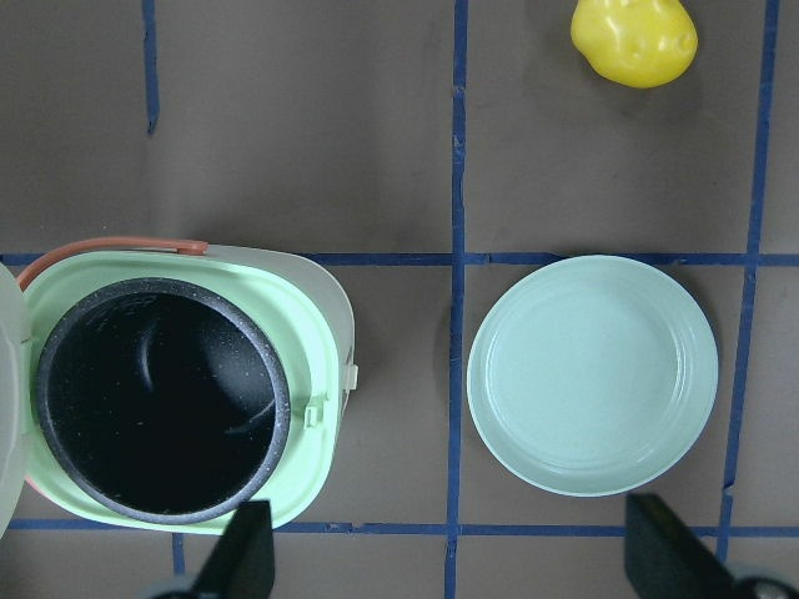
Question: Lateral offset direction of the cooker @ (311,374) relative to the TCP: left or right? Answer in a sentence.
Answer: For alignment with the cooker @ (311,374), the direction of travel is left.

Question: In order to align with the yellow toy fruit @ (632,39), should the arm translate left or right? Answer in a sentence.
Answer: In this image, the yellow toy fruit @ (632,39) sits on the gripper's right.

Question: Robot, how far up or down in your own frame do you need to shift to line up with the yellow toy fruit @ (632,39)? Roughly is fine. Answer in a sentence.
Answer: Looking through the wrist camera, the vertical separation between the gripper's forward line and the yellow toy fruit @ (632,39) is 21 cm up.

